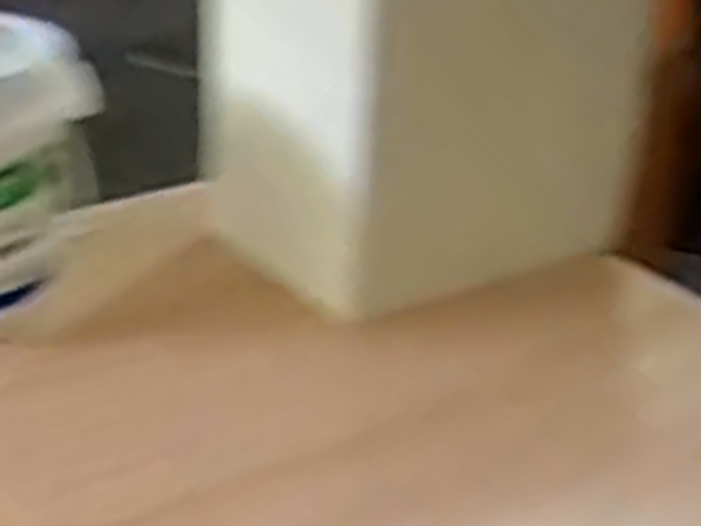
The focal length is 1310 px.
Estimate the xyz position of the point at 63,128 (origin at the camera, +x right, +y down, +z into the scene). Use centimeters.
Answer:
(-27.2, -12.7, 122.7)

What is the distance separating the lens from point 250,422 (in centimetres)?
109.8

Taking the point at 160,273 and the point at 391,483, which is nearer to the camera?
the point at 391,483

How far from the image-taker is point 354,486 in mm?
1037

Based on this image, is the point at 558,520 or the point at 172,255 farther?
the point at 172,255

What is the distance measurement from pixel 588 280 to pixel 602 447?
444mm

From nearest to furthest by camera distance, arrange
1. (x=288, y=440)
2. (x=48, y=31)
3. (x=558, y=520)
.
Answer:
(x=558, y=520), (x=288, y=440), (x=48, y=31)

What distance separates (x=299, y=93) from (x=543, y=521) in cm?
47.1

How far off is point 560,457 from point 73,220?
0.53 meters

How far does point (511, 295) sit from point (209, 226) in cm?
31.7

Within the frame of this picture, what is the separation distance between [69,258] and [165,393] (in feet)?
0.65

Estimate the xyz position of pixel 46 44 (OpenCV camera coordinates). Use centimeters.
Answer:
(-28.5, -20.4, 121.0)

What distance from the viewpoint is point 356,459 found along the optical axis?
1050 millimetres

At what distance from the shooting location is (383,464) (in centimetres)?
103.9

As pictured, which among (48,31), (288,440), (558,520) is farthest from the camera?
(48,31)

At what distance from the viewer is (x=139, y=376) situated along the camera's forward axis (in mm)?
1141

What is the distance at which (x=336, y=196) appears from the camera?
1.28 m

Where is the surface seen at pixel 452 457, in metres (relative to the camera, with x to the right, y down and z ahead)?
(0.078, 0.150, 1.017)

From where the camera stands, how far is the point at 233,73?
1.30 meters

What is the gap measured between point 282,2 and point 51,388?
40.7cm

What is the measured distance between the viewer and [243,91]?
50.55 inches

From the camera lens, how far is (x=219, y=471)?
3.545 feet

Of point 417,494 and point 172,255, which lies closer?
point 417,494
